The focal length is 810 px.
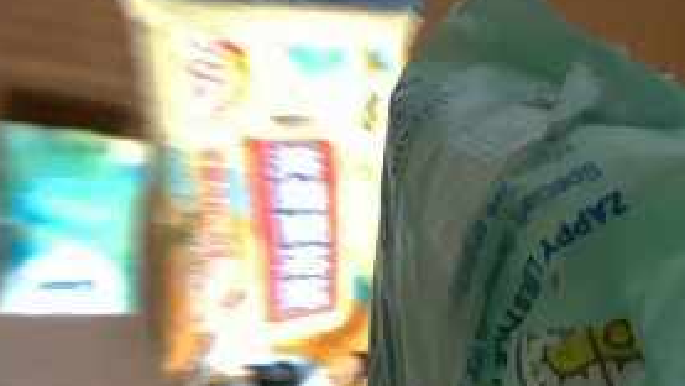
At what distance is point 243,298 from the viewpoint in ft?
1.215

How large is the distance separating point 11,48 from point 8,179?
0.060 m

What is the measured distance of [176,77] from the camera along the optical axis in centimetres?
36.6

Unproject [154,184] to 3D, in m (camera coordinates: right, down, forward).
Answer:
(-0.078, -0.003, 0.363)

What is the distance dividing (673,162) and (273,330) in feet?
1.033

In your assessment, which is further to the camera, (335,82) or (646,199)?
(335,82)

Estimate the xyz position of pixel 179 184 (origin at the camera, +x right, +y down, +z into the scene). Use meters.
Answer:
(-0.067, -0.003, 0.362)

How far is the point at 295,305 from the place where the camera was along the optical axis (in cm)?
38.3

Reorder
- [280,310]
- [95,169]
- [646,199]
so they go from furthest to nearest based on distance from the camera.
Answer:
1. [280,310]
2. [95,169]
3. [646,199]

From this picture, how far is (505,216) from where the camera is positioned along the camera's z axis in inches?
3.05

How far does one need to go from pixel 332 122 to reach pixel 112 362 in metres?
0.148

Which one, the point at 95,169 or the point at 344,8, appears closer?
the point at 95,169

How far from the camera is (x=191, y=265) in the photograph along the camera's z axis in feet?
1.188

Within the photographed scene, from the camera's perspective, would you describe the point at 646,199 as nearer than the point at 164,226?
Yes

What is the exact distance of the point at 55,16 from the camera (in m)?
0.373

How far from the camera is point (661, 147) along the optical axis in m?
0.078

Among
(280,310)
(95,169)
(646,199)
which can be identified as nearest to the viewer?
(646,199)

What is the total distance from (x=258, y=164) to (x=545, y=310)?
0.310m

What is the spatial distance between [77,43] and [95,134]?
40mm

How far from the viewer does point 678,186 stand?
0.248 ft

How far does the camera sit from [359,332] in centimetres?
40.1

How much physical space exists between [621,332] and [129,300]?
0.317 metres

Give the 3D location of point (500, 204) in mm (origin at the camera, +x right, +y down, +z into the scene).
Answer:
(16, 1, 79)
